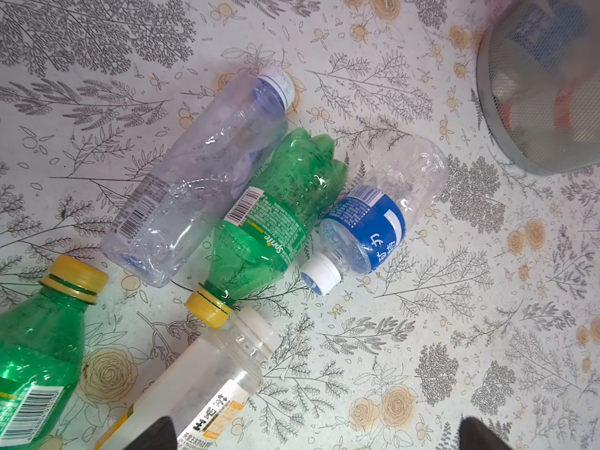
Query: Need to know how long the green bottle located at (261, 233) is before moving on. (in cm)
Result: 16.0 centimetres, roughly.
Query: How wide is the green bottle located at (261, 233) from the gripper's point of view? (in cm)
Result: Close to 5.4 centimetres.
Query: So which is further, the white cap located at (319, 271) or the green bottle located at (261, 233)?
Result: The white cap, I'd say.
